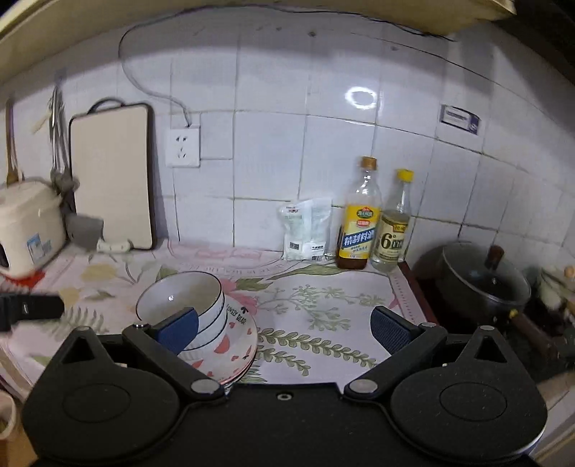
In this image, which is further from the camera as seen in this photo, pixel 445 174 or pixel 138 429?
pixel 445 174

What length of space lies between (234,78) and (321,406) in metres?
0.580

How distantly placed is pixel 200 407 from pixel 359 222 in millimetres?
548

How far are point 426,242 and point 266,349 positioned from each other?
1.661 feet

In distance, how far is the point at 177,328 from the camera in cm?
10.9

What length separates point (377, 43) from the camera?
408 millimetres

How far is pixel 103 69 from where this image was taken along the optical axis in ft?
1.398

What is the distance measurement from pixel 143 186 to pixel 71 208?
28.7 centimetres

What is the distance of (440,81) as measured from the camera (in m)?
0.431

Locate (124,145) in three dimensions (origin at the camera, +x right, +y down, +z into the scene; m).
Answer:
(-0.373, -0.244, 0.511)

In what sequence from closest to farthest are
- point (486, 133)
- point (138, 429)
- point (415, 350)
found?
point (138, 429)
point (415, 350)
point (486, 133)

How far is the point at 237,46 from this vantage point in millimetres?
428

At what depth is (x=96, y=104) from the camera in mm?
471

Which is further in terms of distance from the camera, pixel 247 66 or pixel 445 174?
pixel 445 174

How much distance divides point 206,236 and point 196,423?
650mm

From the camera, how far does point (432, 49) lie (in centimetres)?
39.4

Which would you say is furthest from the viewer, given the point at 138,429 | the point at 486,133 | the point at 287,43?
the point at 486,133

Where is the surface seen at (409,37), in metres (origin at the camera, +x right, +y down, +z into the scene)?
(0.272, -0.457, 0.389)

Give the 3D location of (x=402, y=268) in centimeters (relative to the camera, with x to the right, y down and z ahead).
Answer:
(30.5, 4.9, 63.8)

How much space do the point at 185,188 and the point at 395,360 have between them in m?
0.622

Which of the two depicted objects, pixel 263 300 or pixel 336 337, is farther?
pixel 263 300

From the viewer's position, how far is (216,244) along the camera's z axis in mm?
672

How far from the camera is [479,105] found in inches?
17.39
